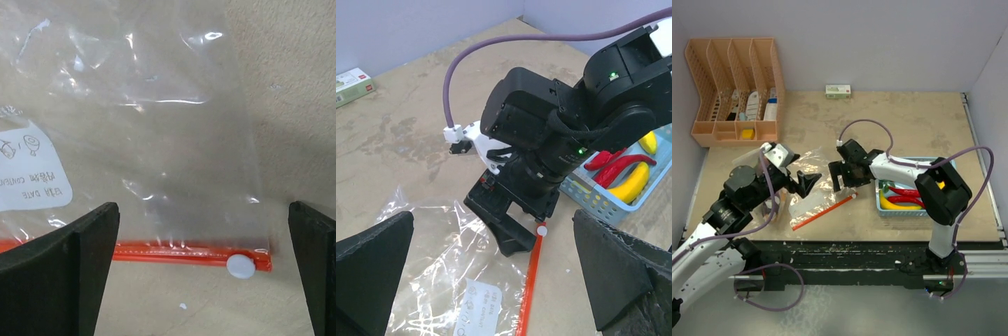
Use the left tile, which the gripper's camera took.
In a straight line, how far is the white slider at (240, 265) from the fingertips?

1.7 inches

